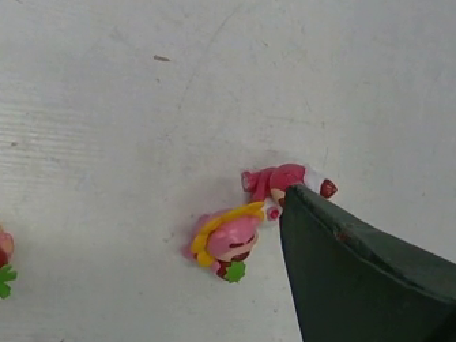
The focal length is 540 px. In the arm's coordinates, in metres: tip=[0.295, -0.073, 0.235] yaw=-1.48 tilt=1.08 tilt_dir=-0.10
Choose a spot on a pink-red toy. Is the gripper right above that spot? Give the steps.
Pink-red toy: at (268, 185)
Where the gripper would land: (36, 208)
Error right in the picture ≈ 0.160 m
Error up in the picture ≈ 0.018 m
Picture right, in the arm's axes = (cos(yaw), sin(yaw)) = (cos(-1.48), sin(-1.48)) = (0.091, -0.996)
Picture up, in the arm's axes = (-sin(yaw), cos(yaw)) = (0.996, 0.091)
Move = error right × picture right + error up × picture up = 0.160 × (0.091, -0.996) + 0.018 × (0.996, 0.091) = (0.032, -0.158) m
New position = tip + move = (0.295, -0.073) + (0.032, -0.158) = (0.327, -0.231) m
Distance to move = √(0.032² + (-0.158)²) = 0.161 m
Lined up (within 0.02 m)? 0.161 ≥ 0.02, so no
